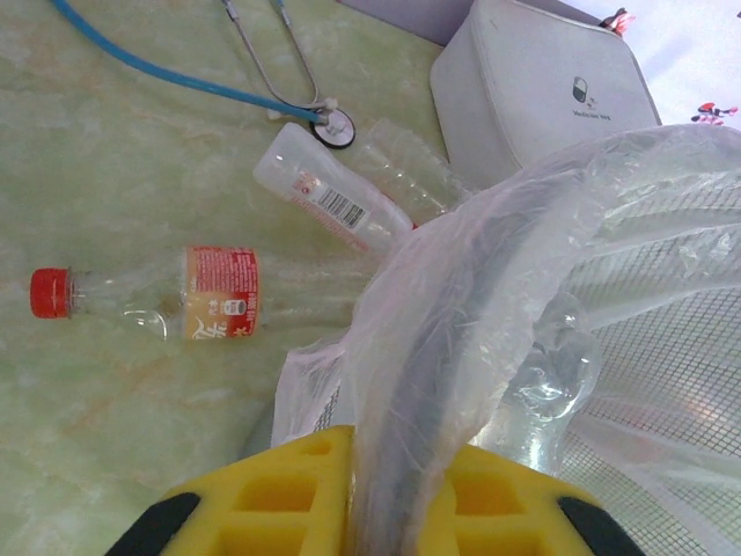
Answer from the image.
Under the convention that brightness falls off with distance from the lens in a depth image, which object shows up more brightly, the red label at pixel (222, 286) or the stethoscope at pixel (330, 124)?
the red label

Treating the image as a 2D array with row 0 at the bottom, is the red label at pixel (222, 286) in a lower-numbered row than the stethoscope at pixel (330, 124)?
yes

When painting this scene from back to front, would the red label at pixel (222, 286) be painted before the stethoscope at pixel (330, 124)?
no

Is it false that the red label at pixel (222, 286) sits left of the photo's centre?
no

